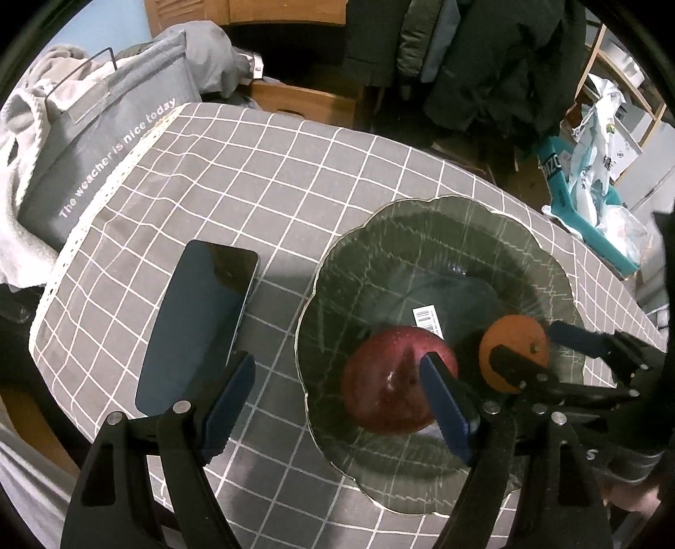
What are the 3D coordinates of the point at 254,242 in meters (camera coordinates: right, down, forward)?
(-0.073, -0.039, 0.222)

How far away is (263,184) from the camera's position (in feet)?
0.784

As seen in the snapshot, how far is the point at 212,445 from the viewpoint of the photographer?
0.198 ft

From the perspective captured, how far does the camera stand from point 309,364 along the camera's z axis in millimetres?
156

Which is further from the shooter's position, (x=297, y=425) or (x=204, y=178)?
(x=204, y=178)

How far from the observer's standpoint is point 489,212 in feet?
0.626

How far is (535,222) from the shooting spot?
23.1 centimetres

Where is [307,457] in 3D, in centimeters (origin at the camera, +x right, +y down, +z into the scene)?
(-2.1, 12.5, 15.8)

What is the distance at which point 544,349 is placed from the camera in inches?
5.61

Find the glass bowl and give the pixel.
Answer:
[421, 236]

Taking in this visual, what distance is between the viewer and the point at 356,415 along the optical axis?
0.448 feet

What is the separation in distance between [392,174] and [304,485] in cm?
28.6

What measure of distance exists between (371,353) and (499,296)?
156 millimetres

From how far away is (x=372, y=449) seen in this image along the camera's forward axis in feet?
0.536

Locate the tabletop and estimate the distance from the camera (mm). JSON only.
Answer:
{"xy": [262, 199], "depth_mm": 235}

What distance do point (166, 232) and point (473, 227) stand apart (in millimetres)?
286

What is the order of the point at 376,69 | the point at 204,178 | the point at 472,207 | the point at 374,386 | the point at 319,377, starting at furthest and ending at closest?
the point at 376,69
the point at 204,178
the point at 472,207
the point at 319,377
the point at 374,386

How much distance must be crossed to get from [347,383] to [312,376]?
0.025 meters

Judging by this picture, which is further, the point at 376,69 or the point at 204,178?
the point at 376,69
